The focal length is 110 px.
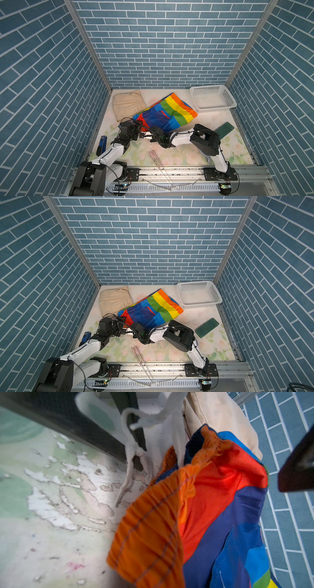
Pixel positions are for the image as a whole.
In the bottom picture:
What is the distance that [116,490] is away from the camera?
0.105 meters

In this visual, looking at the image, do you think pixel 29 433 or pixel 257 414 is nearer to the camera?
pixel 29 433

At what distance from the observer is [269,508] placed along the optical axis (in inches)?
16.74

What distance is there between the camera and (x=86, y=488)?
0.090m

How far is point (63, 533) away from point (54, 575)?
0.92 inches

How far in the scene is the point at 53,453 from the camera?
0.082 metres

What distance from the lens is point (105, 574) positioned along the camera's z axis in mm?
85

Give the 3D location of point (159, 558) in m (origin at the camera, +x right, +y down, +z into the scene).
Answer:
(0.000, 0.035, 0.062)

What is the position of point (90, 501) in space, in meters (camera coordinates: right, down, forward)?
(-0.056, 0.006, 0.090)

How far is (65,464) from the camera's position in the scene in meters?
0.085

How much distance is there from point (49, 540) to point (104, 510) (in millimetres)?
37

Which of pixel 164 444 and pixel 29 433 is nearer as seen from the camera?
pixel 29 433

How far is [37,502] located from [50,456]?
3.2cm

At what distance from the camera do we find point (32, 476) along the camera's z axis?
73mm

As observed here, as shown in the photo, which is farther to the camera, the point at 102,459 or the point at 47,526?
the point at 102,459

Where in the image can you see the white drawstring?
(134, 448)

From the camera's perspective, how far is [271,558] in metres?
0.414

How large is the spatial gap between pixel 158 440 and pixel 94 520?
0.388 ft
